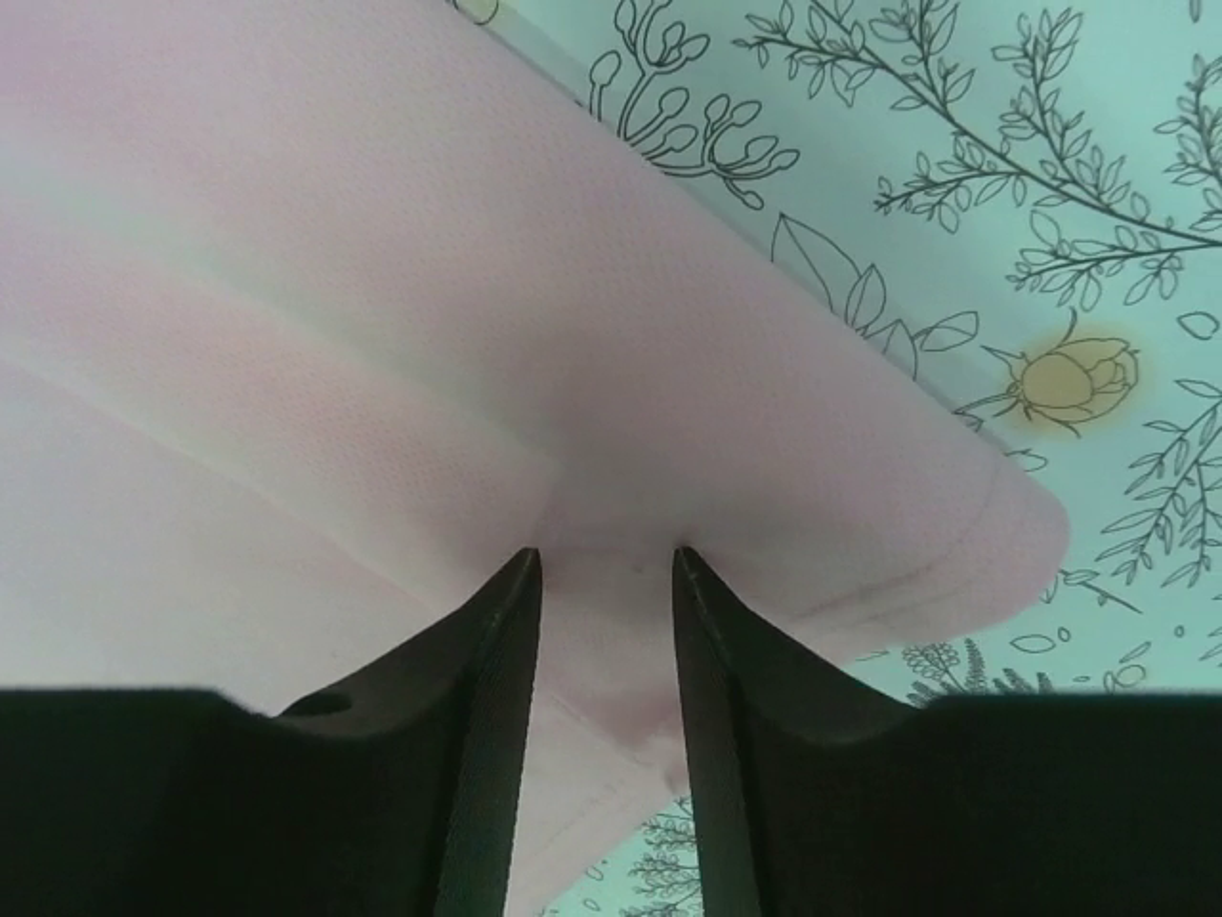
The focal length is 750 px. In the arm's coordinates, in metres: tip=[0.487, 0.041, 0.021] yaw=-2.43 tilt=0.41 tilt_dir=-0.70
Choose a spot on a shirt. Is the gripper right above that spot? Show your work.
Shirt: pixel (287, 289)
Going straight down, the gripper lands at: (607, 545)
Gap right in the picture ≈ -0.057 m
Gap up in the picture ≈ 0.053 m
Picture right, in the arm's axes = (cos(yaw), sin(yaw)) = (cos(-2.43), sin(-2.43)) = (-0.757, -0.653)
Picture up, in the arm's axes = (-sin(yaw), cos(yaw)) = (0.653, -0.757)
Move = gap right * picture right + gap up * picture up = -0.057 * (-0.757, -0.653) + 0.053 * (0.653, -0.757) = (0.078, -0.003) m
Target = tip + move = (0.487, 0.041) + (0.078, -0.003) = (0.565, 0.038) m
Length of the move = sqrt(0.078^2 + (-0.003)^2) = 0.078 m
Lined up (within 0.02 m)? 0.078 >= 0.02, so no
